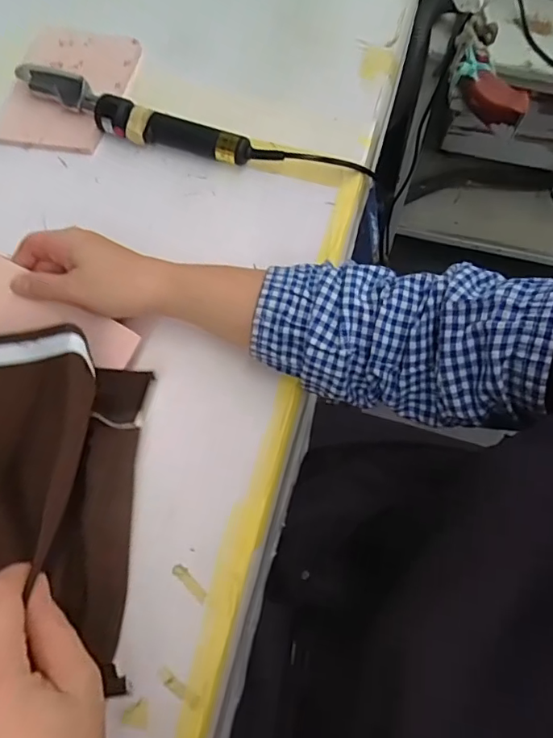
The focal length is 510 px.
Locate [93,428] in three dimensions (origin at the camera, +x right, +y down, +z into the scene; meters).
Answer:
(-0.124, 0.038, 0.363)

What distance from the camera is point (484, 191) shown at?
122.9cm

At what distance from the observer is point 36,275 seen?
0.413m

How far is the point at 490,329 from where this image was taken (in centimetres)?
31.5

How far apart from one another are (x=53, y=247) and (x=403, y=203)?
3.283 feet

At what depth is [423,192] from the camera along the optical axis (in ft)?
3.977

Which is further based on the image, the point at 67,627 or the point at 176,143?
the point at 176,143

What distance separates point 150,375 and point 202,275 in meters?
0.089

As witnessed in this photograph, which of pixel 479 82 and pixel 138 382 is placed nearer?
pixel 138 382

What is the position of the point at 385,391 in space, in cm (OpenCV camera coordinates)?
(8.4, 1.6, 38.5)

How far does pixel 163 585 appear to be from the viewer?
1.260 feet

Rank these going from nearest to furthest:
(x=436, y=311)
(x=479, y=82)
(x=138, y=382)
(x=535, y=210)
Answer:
1. (x=436, y=311)
2. (x=138, y=382)
3. (x=479, y=82)
4. (x=535, y=210)

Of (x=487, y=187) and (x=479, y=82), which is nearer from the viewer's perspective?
(x=479, y=82)

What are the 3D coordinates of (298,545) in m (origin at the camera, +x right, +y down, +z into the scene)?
(0.024, 0.175, 0.536)

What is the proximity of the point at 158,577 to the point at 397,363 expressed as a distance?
0.756 feet

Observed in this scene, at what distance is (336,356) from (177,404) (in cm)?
13.2

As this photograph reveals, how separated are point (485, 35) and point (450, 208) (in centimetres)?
55.6

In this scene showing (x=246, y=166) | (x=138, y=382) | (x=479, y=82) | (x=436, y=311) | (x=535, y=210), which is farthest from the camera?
(x=535, y=210)

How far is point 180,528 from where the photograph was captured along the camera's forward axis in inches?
15.56

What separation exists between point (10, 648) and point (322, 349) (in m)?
0.242

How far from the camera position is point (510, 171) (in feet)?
4.013

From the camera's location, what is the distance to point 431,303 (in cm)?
36.0

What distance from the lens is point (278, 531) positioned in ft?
1.648
